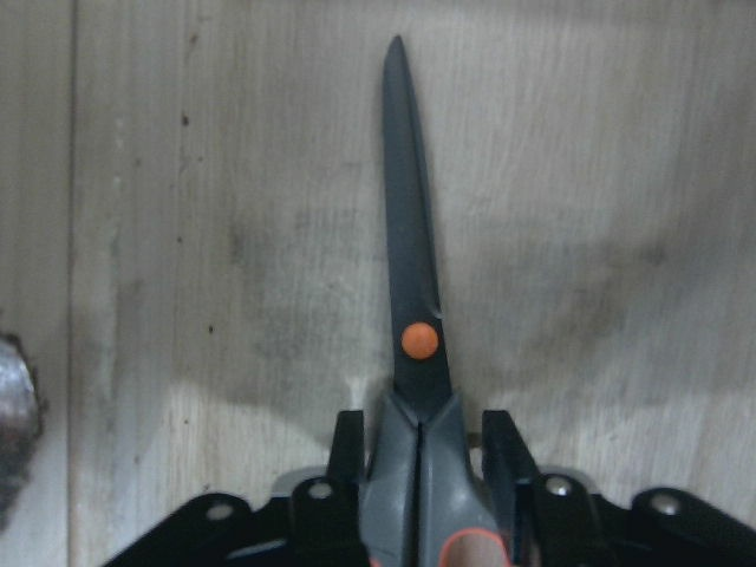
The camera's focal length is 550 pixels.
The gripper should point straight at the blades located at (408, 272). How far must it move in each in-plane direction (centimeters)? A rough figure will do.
left by 1, up by 6
